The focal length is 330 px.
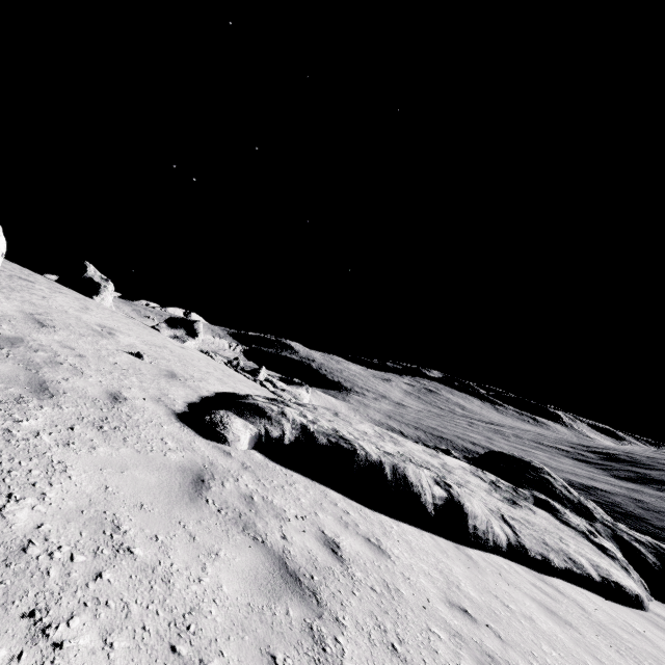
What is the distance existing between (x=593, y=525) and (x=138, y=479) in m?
19.7

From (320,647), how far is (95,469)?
275cm

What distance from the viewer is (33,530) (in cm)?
243

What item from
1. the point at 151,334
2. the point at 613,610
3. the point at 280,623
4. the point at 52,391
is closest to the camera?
the point at 280,623

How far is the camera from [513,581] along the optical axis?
22.4 feet

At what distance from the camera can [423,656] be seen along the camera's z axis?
3.27m

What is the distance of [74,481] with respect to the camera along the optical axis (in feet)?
10.3

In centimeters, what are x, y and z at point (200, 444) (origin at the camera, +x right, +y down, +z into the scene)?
(-219, 185, 550)

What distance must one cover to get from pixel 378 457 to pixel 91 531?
19.6 feet

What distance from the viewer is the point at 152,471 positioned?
3.98m

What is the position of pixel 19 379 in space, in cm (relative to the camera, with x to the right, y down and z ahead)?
(-422, 64, 448)

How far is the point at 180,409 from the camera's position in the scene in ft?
21.8

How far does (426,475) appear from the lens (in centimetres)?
828

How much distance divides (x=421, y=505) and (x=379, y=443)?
6462 millimetres

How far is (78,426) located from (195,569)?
2.48 m

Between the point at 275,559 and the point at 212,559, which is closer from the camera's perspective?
the point at 212,559

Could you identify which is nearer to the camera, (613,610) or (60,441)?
(60,441)

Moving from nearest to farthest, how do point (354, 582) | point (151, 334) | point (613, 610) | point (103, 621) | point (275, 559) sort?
point (103, 621), point (275, 559), point (354, 582), point (613, 610), point (151, 334)

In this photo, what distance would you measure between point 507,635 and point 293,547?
10.7 ft

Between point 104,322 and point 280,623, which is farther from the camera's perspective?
point 104,322

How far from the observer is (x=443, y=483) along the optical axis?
332 inches

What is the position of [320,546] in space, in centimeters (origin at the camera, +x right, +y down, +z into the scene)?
(-15, 277, 431)

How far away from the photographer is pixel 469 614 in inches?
178
